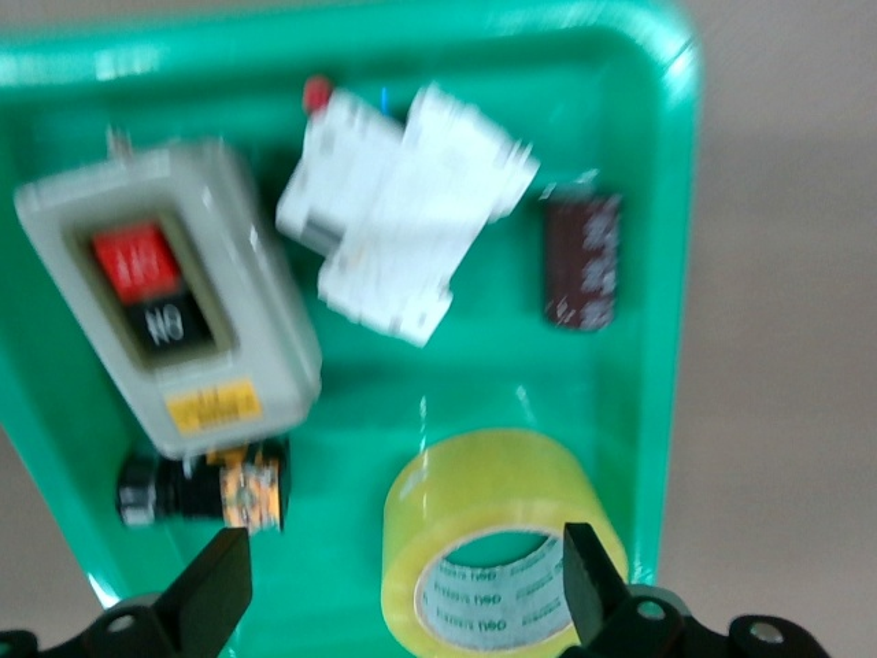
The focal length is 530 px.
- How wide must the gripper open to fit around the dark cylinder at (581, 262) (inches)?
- 1.0 inches
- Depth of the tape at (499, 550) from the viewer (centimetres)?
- 29.0 centimetres
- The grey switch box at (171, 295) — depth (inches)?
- 6.4 inches
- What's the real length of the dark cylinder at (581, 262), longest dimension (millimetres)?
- 51 millimetres
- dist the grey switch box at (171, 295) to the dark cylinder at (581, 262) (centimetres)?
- 13.9 centimetres
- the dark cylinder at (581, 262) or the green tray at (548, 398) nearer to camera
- The dark cylinder
